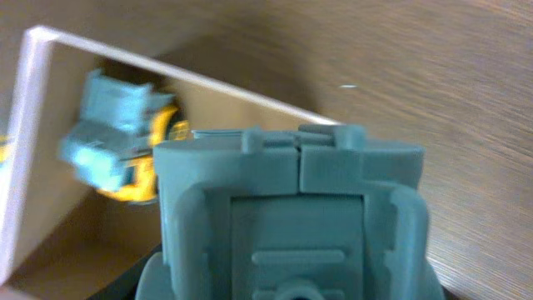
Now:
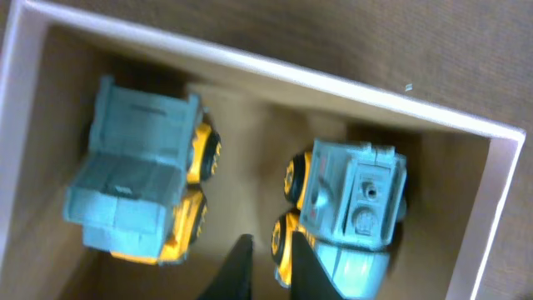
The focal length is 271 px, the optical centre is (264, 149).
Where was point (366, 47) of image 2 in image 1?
[311, 50]
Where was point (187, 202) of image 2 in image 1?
[148, 158]
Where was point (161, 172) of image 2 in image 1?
[120, 135]
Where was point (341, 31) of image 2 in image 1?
[291, 36]
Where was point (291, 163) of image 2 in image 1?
hidden
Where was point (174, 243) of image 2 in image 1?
[134, 187]
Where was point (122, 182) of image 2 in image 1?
[93, 139]
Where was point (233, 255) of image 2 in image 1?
on the gripper
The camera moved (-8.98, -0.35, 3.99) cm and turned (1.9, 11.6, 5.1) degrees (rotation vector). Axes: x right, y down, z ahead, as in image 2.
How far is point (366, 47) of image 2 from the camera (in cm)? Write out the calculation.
Same point in image 1: (311, 50)
Lens distortion: small
With the camera's turn undone = (311, 50) rotated by (-1.9, -11.6, -5.1) degrees = (247, 60)
Parallax in x = 247 − 366 = -119 px
Pixels from centre = 247 − 264 = -17 px
Depth = (focal length × move right − pixels from centre × move ahead) ÷ parallax = (271 × (-8.98) − (-17) × 3.99) ÷ (-119) = (-2433.58 − (-67.83)) ÷ (-119) = -2365.75 ÷ (-119) = 19.9 cm
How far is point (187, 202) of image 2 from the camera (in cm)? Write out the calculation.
Same point in image 1: (148, 158)
Lens distortion: small
With the camera's turn undone = (148, 158) rotated by (-1.9, -11.6, -5.1) degrees = (77, 183)
Parallax in x = 77 − 187 = -110 px
Pixels from centre = 77 − 264 = -187 px
Depth = (focal length × move right − pixels from centre × move ahead) ÷ parallax = (271 × (-8.98) − (-187) × 3.99) ÷ (-110) = (-2433.58 − (-746.13)) ÷ (-110) = -1687.45 ÷ (-110) = 15.3 cm
